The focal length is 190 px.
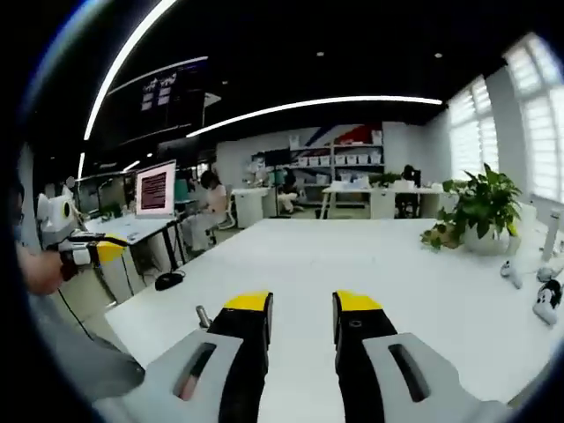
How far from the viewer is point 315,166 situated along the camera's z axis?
5767 millimetres

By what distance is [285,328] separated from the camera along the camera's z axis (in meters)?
0.344

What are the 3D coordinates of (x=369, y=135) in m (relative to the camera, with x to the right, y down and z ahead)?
(2.190, -2.286, 5.062)

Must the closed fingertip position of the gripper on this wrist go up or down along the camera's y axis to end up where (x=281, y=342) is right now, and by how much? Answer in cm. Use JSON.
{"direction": "down", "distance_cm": 20.8}

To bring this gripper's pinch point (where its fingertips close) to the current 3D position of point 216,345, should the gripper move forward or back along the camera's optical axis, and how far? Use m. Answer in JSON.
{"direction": "back", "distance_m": 0.074}

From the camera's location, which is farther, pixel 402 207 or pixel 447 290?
pixel 402 207

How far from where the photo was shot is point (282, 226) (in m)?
1.157

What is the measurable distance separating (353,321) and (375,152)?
18.968 ft

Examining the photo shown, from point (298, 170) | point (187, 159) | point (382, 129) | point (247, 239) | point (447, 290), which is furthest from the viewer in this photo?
point (298, 170)

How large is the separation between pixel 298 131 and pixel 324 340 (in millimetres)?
6128

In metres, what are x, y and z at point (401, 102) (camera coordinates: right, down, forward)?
(2.981, -3.098, 4.098)

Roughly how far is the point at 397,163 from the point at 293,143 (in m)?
3.330

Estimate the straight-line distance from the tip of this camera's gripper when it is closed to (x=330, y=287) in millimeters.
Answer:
404

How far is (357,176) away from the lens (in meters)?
5.340

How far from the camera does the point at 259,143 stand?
592.1cm

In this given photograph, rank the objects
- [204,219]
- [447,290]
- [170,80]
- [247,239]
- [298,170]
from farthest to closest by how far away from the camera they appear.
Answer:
1. [298,170]
2. [204,219]
3. [247,239]
4. [170,80]
5. [447,290]

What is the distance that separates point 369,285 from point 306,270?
0.213 m

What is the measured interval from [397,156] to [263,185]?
4.005 meters

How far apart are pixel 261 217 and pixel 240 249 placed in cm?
336.1

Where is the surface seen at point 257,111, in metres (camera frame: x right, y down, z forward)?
(-0.967, -2.399, 4.004)

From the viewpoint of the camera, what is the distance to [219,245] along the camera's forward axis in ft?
2.823

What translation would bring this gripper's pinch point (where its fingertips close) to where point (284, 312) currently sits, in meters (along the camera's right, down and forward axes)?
(-0.043, 0.189, 0.271)

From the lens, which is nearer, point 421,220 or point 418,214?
point 421,220

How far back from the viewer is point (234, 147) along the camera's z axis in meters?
6.004

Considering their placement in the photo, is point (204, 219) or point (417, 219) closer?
point (417, 219)

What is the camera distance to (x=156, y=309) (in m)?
0.351

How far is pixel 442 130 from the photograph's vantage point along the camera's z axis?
10.936ft
